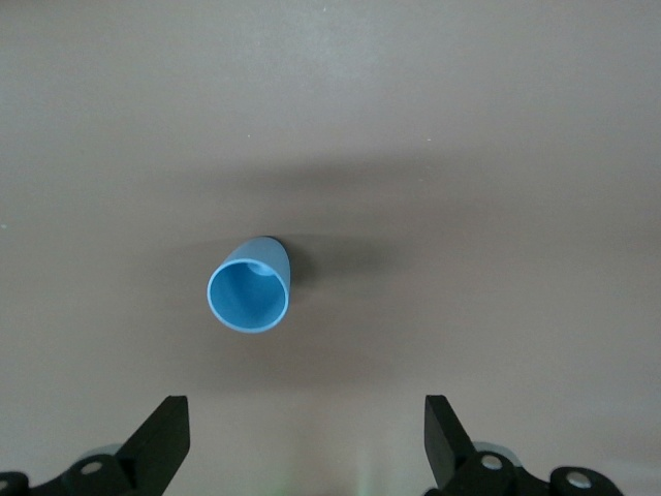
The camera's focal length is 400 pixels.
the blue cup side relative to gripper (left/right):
Left
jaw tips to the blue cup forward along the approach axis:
0.304 m
